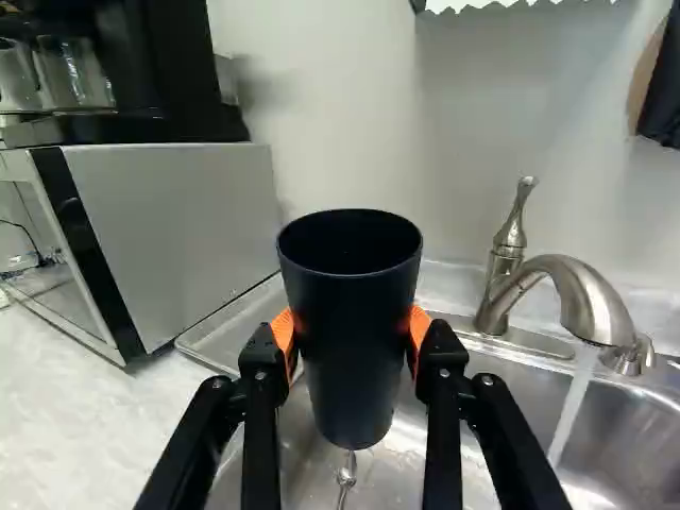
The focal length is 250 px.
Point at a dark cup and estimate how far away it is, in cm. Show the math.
Pixel: (351, 260)
Edge pixels: (349, 209), (349, 448)
Span in pixels = 448 − 209 = 239 px
True span ≈ 16.6 cm
Distance = focal length × true span / span in pixels = 250 × 16.6 / 239 = 17.4 cm
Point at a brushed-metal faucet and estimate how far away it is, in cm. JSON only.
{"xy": [596, 316], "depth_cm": 20.5}
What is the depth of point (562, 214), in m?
0.429
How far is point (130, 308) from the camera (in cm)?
34.5
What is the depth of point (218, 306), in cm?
48.3
